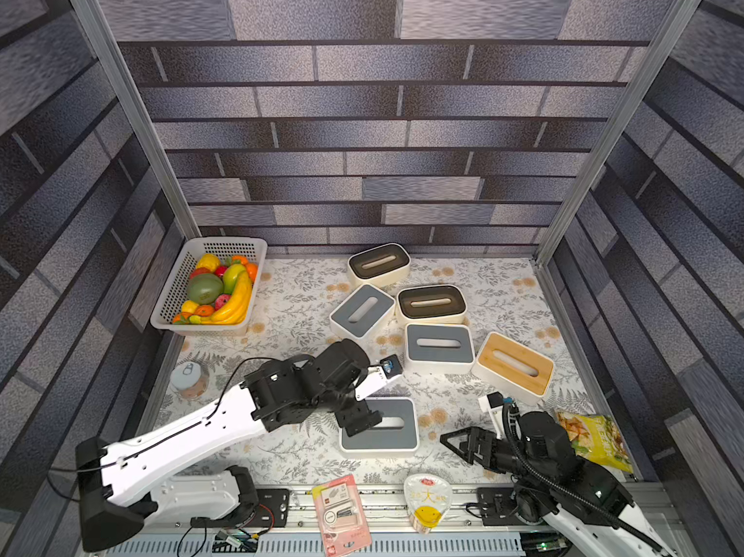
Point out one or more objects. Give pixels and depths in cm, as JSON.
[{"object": "pink blister pack", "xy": [342, 517], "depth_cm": 72.3}, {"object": "yellow-green toy pear", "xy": [231, 272], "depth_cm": 107.7}, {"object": "yellow toy banana bunch", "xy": [233, 312], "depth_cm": 97.9}, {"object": "orange toy fruit", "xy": [251, 268], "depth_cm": 111.7}, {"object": "white plastic fruit basket", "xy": [209, 287], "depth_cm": 104.1}, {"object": "yellow smiley snack cup", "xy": [427, 496], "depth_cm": 68.9}]
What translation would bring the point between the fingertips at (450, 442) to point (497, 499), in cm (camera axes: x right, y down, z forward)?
10.3, 12.8, 1.3
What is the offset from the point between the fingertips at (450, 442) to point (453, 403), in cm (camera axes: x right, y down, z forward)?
5.1, -3.2, 16.0
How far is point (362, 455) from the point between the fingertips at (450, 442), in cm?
20.8
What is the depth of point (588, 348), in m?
1.03
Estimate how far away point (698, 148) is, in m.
0.69
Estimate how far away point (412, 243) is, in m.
1.24
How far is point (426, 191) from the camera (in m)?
1.09
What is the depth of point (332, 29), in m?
0.77
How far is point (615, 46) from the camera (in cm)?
78.9
